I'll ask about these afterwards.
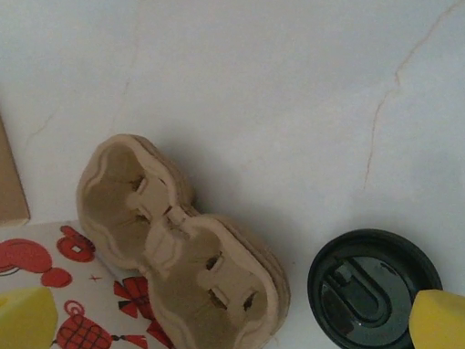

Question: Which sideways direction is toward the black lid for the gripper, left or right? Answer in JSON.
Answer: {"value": "right"}

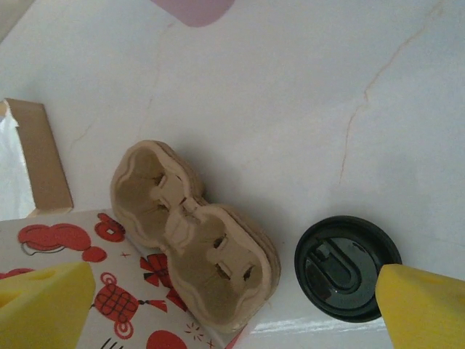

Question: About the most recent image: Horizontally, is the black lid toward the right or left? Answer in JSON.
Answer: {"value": "right"}

